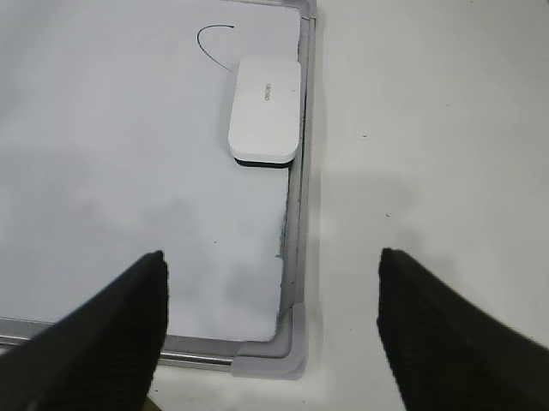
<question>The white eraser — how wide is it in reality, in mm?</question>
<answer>It measures about 61 millimeters.</answer>
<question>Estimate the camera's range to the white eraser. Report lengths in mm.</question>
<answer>About 368 millimeters from the camera.</answer>
